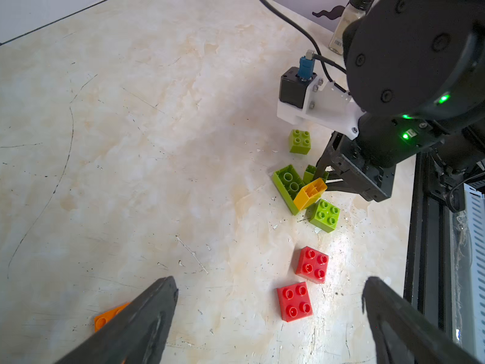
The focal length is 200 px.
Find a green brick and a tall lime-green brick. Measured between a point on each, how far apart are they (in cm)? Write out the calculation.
Green brick: at (325, 216), depth ≈ 27.8 cm
Tall lime-green brick: at (299, 139), depth ≈ 33.1 cm
Difference across the image ≈ 11.0 cm
Depth difference = 33.1 - 27.8 = 5.3 cm
Straight-line distance = sqrt(difference across the image^2 + depth difference^2) = sqrt(11.0^2 + 5.3^2) = 12.2 cm
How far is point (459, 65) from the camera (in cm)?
8.7
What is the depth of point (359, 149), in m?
0.200
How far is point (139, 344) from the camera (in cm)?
7.7
